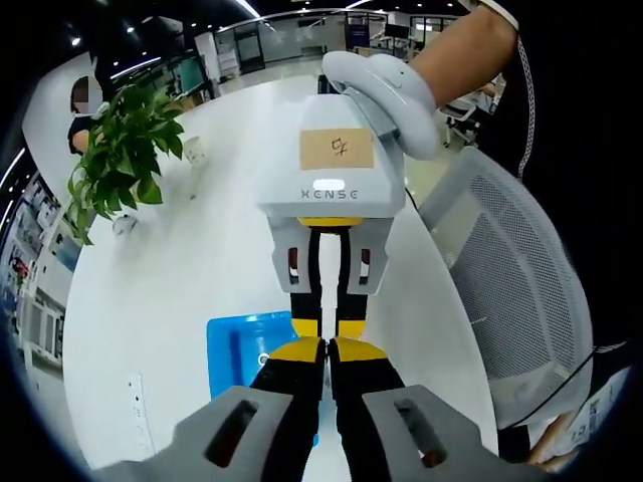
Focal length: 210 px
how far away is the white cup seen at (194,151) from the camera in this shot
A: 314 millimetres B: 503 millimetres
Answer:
B: 503 millimetres
